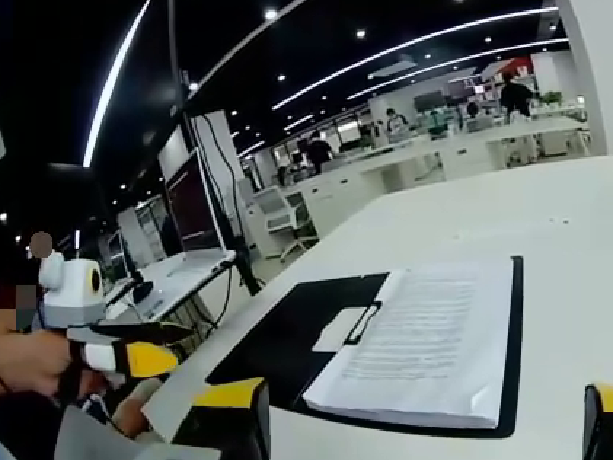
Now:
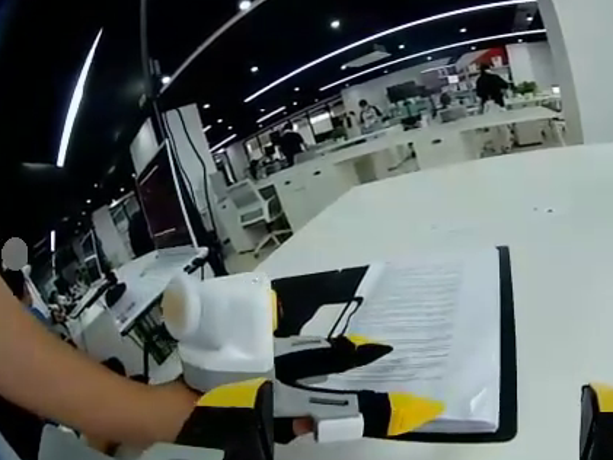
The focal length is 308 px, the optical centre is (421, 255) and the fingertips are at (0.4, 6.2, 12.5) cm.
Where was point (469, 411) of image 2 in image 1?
[470, 407]
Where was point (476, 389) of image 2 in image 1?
[479, 387]
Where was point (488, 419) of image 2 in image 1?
[488, 416]
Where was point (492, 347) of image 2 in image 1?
[499, 349]
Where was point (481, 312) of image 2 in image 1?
[490, 317]
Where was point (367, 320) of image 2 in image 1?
[384, 323]
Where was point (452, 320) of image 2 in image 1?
[462, 325]
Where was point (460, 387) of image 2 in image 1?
[464, 386]
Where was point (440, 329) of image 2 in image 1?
[451, 333]
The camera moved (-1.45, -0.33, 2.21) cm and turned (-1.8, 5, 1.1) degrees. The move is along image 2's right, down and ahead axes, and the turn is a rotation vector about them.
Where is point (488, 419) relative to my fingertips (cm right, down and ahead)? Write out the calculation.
Match in image 1: (488, 416)
Lens distortion: large, but it has little effect on this depth
With the camera's turn undone = (488, 416) rotated by (1.8, -5, -1.1) degrees = (462, 401)
Parallax in x = 462 - 488 = -26 px
Pixels from centre = 462 - 421 = 41 px
Depth = (focal length * move right - pixels from centre * move ahead) / parallax = (308 * (-1.45) - 41 * 2.21) / (-26) = (-446.6 - 90.61) / (-26) = -537.21 / (-26) = 20.7 cm
Right of the camera ≈ 5.1 cm
Down from the camera ≈ 12.5 cm
From the fingertips = (right, down, depth) - fingertips = (5.1, 12.5, 20.7) - (0.4, 6.2, 12.5) = (4.7, 6.3, 8.2) cm
Between the fingers? no
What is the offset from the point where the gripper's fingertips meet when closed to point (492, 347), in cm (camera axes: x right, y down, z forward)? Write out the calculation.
Match in image 1: (499, 349)
Lens distortion: small
With the camera's turn undone = (499, 349) rotated by (1.8, -5, -1.1) degrees = (472, 336)
Parallax in x = 472 - 492 = -20 px
Pixels from centre = 472 - 421 = 51 px
Depth = (focal length * move right - pixels from centre * move ahead) / parallax = (308 * (-1.45) - 51 * 2.21) / (-20) = (-446.6 - 112.71) / (-20) = -559.31 / (-20) = 28.0 cm
Right of the camera ≈ 6.8 cm
Down from the camera ≈ 8.8 cm
From the fingertips = (right, down, depth) - fingertips = (6.8, 8.8, 28.0) - (0.4, 6.2, 12.5) = (6.4, 2.6, 15.5) cm
Between the fingers? no
